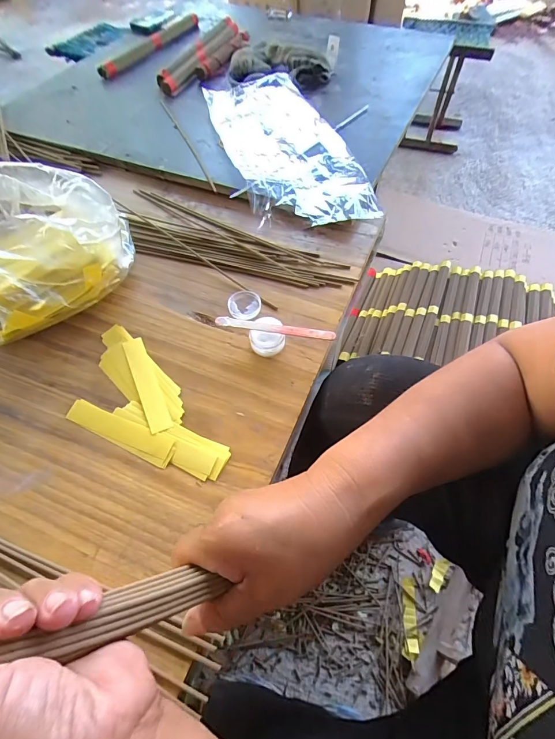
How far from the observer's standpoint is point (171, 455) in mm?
326

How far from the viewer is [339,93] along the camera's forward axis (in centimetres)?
66.0

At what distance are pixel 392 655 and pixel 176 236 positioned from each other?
71.8 cm

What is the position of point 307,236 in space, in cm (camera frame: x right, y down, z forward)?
(3.9, -17.4, 47.5)

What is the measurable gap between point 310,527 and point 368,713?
0.570 m

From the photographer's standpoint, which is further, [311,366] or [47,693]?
[311,366]

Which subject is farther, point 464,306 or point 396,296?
point 396,296

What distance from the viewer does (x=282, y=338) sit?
1.207 ft

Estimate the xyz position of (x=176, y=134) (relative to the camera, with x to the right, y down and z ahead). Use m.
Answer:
(-0.166, -0.389, 0.600)

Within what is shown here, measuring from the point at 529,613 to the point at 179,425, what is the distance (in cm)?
28.0

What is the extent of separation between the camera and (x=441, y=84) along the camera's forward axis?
117.7cm

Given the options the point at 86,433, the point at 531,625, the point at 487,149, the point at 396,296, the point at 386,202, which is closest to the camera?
the point at 531,625

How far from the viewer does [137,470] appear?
1.057ft

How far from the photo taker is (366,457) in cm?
22.5

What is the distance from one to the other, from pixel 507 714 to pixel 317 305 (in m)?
0.348

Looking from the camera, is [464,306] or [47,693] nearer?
[47,693]

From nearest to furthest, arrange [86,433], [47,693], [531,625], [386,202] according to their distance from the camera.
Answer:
[47,693], [531,625], [86,433], [386,202]

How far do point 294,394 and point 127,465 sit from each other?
167mm

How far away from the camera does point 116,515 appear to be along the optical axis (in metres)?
0.302

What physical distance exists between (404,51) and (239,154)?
50.8 centimetres

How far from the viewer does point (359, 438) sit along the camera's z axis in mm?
242

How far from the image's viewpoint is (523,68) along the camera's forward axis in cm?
160.2

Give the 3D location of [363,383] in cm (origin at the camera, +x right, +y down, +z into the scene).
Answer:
(7.9, 1.3, 33.1)
